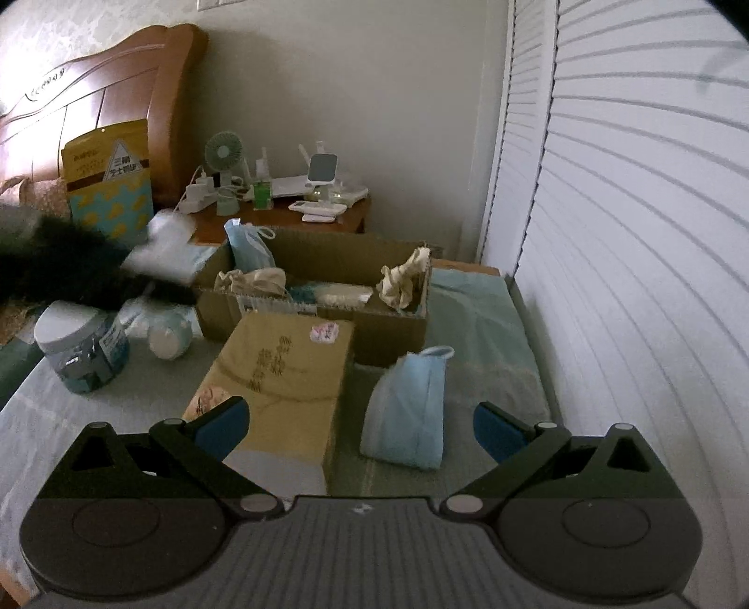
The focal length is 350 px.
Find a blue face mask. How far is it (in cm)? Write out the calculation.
Pixel: (404, 417)
Opposite edges: (370, 400), (443, 408)
Span in the image = √((443 − 370)² + (408 − 400)²) = 73 px
Real span ≈ 5.3 cm
Depth = focal length × real span ÷ span in the image = 350 × 5.3 ÷ 73 = 25.4 cm
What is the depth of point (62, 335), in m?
0.23
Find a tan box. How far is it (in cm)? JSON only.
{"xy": [284, 362], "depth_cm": 23.1}
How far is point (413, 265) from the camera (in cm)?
34.9
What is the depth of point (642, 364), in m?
0.17
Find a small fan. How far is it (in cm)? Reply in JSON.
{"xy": [224, 149], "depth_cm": 71.9}
